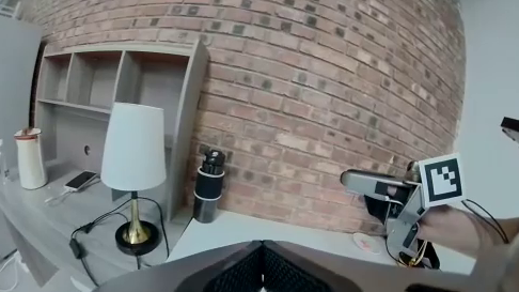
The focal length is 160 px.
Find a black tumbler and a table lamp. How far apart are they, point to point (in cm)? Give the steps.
Black tumbler: at (211, 171), depth ≈ 49.3 cm
Table lamp: at (132, 166), depth ≈ 28.3 cm
Gap in the image plane ≈ 11.3 cm
Depth gap = 49.3 - 28.3 = 21.0 cm
Total distance = √(gap in the image plane² + depth gap²) = √(11.3² + 21.0²) = 23.8 cm
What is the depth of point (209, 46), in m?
0.50
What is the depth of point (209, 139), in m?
0.59
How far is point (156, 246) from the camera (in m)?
0.39
